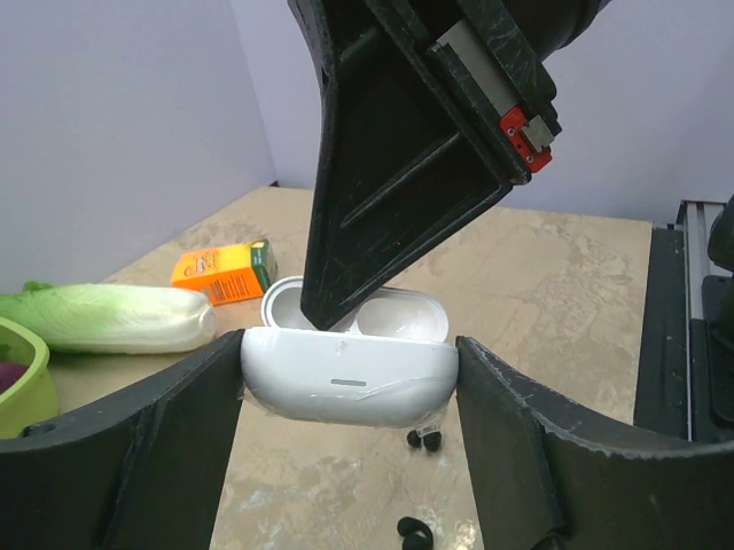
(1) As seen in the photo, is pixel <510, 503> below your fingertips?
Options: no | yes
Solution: yes
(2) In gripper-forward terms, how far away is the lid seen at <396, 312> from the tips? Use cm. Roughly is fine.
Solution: 2cm
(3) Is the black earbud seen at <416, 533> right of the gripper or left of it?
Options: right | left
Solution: right
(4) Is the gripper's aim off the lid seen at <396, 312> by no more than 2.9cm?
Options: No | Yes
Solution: Yes
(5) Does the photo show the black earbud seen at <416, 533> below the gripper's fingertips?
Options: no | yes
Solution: yes
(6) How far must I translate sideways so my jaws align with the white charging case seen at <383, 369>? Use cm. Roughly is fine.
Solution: Right by 1cm
